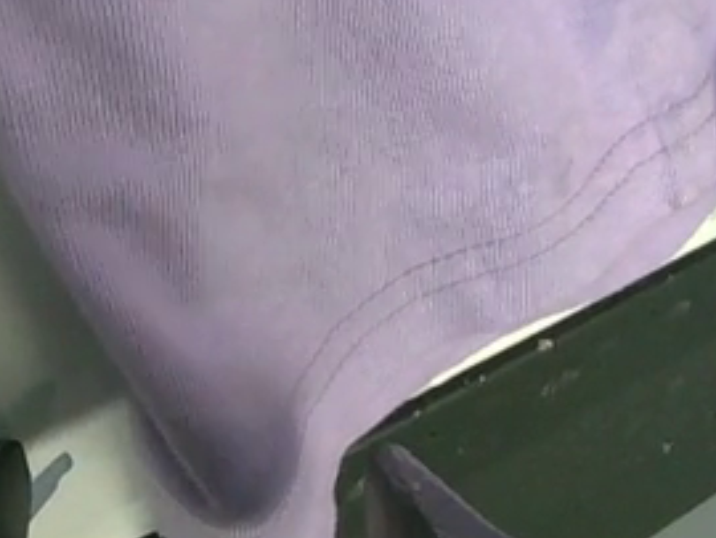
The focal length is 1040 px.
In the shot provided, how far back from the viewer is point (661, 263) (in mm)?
228

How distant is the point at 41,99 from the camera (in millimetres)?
113

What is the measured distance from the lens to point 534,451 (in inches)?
9.53

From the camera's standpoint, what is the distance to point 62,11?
0.357 feet

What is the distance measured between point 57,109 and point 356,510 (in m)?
0.120

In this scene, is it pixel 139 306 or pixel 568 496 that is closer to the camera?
pixel 139 306

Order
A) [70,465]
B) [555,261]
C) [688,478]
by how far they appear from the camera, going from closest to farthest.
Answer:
[70,465], [555,261], [688,478]

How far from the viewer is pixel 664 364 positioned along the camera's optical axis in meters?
0.261

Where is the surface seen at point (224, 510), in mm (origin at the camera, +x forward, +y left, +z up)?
(156, 21, -37)

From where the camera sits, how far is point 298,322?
159mm

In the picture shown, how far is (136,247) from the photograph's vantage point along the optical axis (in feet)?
0.423

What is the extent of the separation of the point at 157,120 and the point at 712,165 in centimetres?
12.5

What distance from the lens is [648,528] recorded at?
31.0 centimetres

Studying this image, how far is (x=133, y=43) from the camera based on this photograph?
11.6 cm

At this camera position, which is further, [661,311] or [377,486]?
[661,311]

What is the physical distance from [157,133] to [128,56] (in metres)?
0.011

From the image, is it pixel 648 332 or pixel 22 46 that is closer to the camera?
pixel 22 46

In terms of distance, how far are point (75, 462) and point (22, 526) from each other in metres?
0.018

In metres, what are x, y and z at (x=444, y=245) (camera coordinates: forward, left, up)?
(0.173, -0.014, 0.004)

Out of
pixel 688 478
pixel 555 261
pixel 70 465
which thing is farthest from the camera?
pixel 688 478

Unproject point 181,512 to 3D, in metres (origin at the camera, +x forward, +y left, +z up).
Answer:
(0.158, 0.028, -0.038)

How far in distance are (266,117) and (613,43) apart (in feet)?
0.233

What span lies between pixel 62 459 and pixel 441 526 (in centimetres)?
6.9
